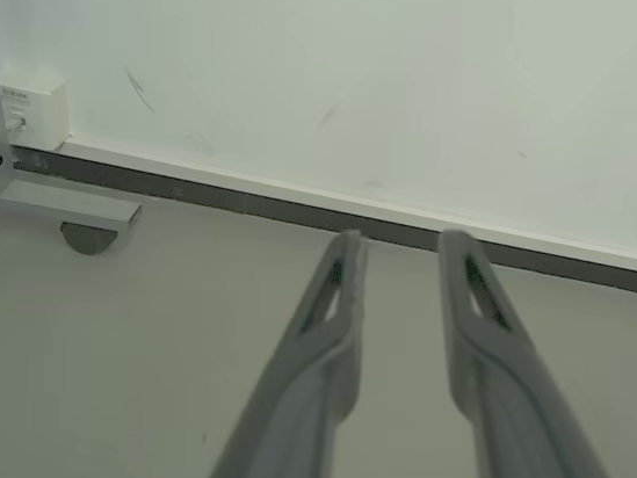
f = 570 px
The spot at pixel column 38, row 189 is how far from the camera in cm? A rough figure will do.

77 cm

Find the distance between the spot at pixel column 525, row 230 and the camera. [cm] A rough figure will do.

85 cm

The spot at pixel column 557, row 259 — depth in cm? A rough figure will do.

86 cm

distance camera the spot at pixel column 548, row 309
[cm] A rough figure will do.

82 cm

